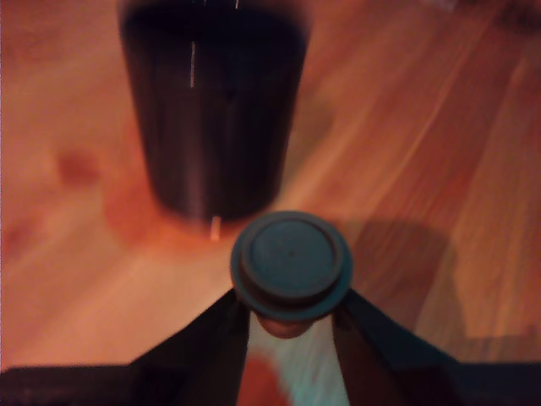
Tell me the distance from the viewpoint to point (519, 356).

19.0 centimeters.

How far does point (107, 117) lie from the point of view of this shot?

27.3 centimeters.

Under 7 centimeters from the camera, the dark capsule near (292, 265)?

No.

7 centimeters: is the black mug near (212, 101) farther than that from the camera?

Yes.

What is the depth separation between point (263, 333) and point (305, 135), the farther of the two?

10.2 centimeters.

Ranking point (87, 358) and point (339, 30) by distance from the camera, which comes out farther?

Point (339, 30).

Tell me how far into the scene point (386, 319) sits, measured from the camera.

9.9 centimeters.

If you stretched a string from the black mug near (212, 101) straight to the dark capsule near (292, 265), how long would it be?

8.9 centimeters.

